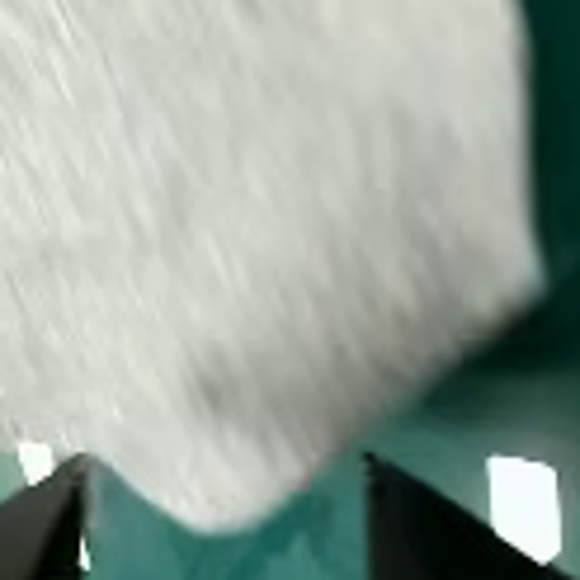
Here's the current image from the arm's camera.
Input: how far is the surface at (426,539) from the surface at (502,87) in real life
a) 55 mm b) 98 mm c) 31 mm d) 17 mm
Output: a
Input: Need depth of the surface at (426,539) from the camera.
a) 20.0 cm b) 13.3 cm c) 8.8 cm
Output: b
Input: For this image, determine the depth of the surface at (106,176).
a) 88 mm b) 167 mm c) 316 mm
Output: b
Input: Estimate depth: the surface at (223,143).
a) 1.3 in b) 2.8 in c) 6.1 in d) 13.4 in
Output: c
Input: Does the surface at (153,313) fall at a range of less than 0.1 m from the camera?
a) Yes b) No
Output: b
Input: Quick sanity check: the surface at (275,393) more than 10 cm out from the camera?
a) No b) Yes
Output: b
